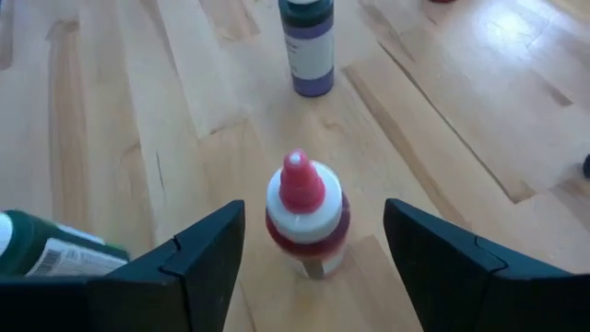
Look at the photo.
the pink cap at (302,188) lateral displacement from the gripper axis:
0.8 cm left.
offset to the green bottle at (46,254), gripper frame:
12.7 cm left, 3.2 cm down, 1.9 cm forward.
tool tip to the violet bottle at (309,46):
13.3 cm.
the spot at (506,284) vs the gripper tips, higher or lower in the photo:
Lower.
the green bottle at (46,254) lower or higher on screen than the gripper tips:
Lower.
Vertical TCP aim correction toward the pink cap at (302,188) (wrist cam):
Up.
